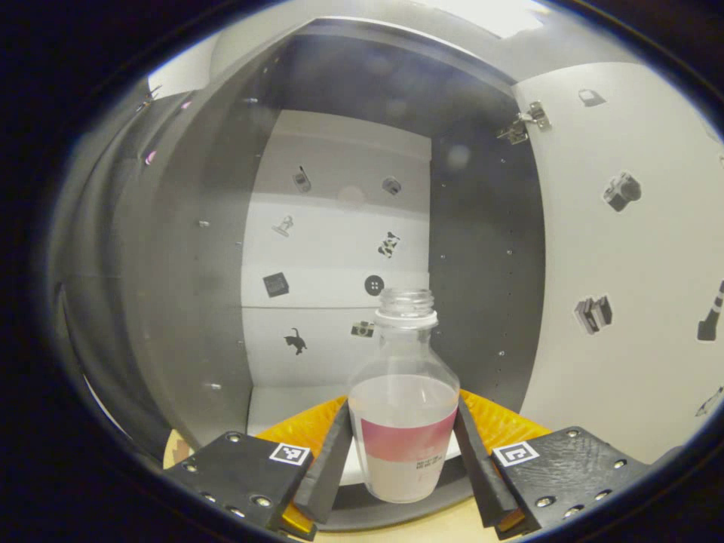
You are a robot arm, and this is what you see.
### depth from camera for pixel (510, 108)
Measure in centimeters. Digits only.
25

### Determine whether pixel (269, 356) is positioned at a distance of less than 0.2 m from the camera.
Nope

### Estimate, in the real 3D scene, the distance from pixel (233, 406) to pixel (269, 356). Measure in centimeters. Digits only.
16

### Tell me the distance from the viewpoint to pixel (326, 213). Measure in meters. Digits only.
0.42

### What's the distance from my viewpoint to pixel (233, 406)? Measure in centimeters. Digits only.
21

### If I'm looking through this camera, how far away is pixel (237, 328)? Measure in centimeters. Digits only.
31

